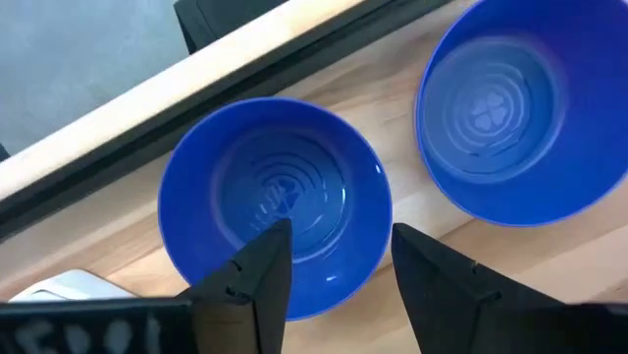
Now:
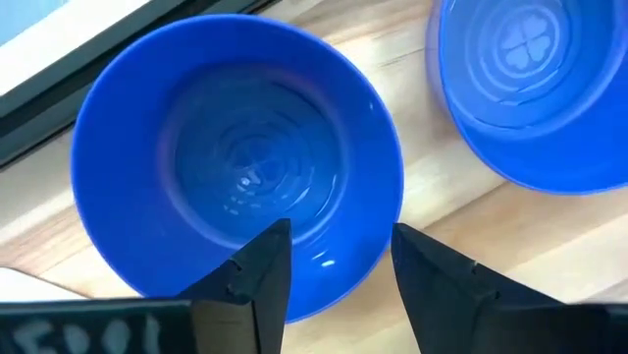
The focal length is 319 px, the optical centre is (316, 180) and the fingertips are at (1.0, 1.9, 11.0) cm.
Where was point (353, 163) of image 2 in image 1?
[355, 199]
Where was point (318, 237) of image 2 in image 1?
[328, 254]
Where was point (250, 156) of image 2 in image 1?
[278, 189]
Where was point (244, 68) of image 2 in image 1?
[279, 125]
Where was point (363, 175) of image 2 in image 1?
[362, 208]
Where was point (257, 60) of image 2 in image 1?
[289, 121]
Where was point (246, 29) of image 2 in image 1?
[280, 106]
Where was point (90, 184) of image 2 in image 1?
[166, 205]
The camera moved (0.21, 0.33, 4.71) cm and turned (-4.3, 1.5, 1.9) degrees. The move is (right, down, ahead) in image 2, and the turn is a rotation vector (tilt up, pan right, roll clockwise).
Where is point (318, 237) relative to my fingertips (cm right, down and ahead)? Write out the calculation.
Same point in image 1: (328, 254)
Lens distortion: small
With the camera's turn undone = (328, 254) rotated by (4.3, -1.5, -1.9) degrees = (322, 229)
Disparity in y = 229 − 237 = -8 px, too small to triangulate
Estimated depth ≈ 15.9 cm
Right of the camera = (x − centre x) × depth / focal length = (318 − 316) × 15.9 / 319 = 0.1 cm
Down from the camera = (y − centre y) × depth / focal length = (237 − 180) × 15.9 / 319 = 2.8 cm
Offset = (right, down, depth) − fingertips = (0.1, 2.8, 15.9) − (1.0, 1.9, 11.0) = (-0.9, 0.9, 4.9) cm
Would the fingertips close on that exact spot? no
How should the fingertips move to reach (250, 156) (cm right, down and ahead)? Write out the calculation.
Same point in image 1: (278, 189)
Lens distortion: small
With the camera's turn undone = (278, 189) rotated by (4.3, -1.5, -1.9) degrees = (269, 166)
Disparity in x = 269 − 250 = 19 px
Pixels from centre = 269 − 316 = -47 px
Depth = (focal length × move right − pixels from centre × move ahead) / disparity = (319 × 0.21 − (-47) × 4.71) / 19 = (66.99 − (-221.37)) / 19 = 288.36 / 19 = 15.2 cm
Right of the camera = (x − centre x) × depth / focal length = (250 − 316) × 15.2 / 319 = -3.1 cm
Down from the camera = (y − centre y) × depth / focal length = (156 − 180) × 15.2 / 319 = -1.1 cm
Offset = (right, down, depth) − fingertips = (-3.1, -1.1, 15.2) − (1.0, 1.9, 11.0) = (-4.1, -3.0, 4.2) cm
Would the fingertips close on that exact spot? no
